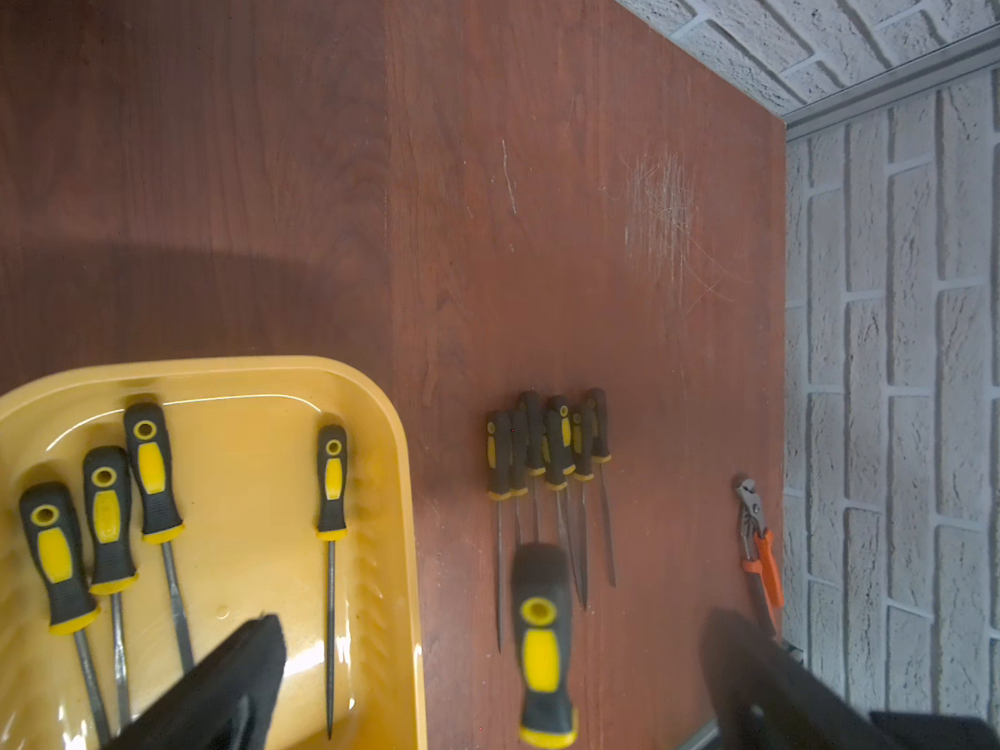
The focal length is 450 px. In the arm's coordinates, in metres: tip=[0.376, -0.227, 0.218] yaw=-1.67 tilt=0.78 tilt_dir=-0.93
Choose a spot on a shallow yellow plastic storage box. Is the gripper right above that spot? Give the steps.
Shallow yellow plastic storage box: at (248, 410)
Spot straight below the gripper: (287, 474)
Offset right in the picture ~ -0.021 m
Offset up in the picture ~ 0.035 m
Picture right, in the arm's axes = (cos(yaw), sin(yaw)) = (cos(-1.67), sin(-1.67)) = (-0.099, -0.995)
Picture up, in the arm's axes = (-sin(yaw), cos(yaw)) = (0.995, -0.099)
Move = offset right * picture right + offset up * picture up = -0.021 * (-0.099, -0.995) + 0.035 * (0.995, -0.099) = (0.037, 0.017) m
Goal = tip + move = (0.376, -0.227) + (0.037, 0.017) = (0.413, -0.210) m
Distance to move = sqrt(0.037**2 + 0.017**2) = 0.041 m
Lined up (within 0.02 m)? 0.041 >= 0.02, so no
